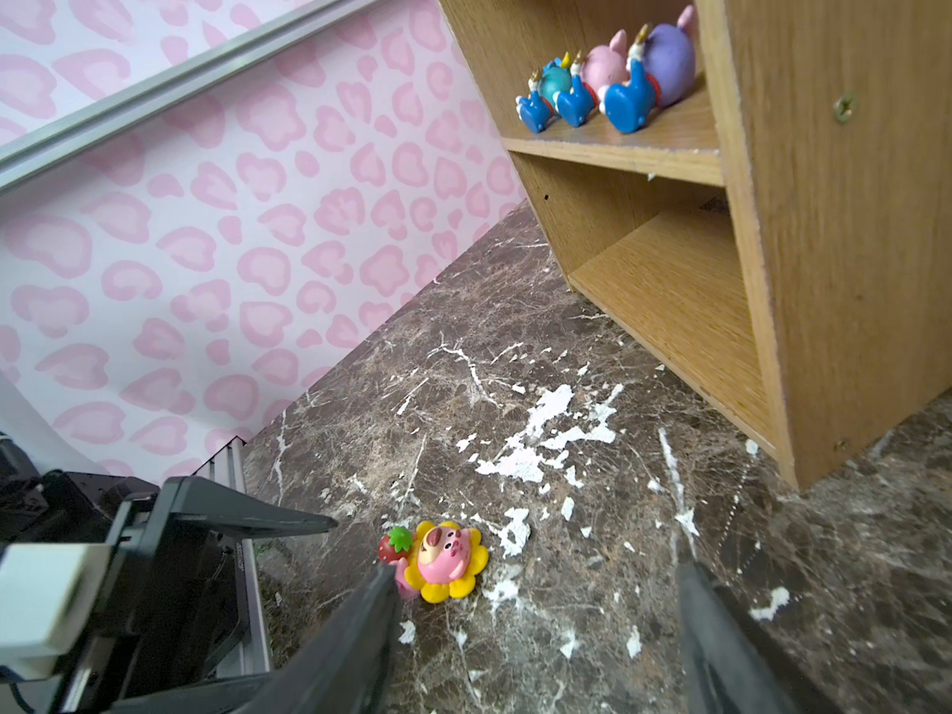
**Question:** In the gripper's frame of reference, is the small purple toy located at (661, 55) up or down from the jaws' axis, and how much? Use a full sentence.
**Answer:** The up/down offset of the small purple toy located at (661, 55) from the tool axis, in the tool frame, is 11.9 cm up.

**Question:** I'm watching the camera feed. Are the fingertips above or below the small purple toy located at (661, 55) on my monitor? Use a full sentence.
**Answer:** The fingertips appear below the small purple toy located at (661, 55) in the frame.

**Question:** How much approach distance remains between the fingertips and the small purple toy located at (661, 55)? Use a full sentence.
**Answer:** The small purple toy located at (661, 55) lies ahead of the gripper tips, along the gripper axis, by 14.1 cm.

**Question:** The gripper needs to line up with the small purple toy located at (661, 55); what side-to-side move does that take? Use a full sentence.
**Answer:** The left/right displacement of the small purple toy located at (661, 55) relative to the tool tip is 5.1 cm right.

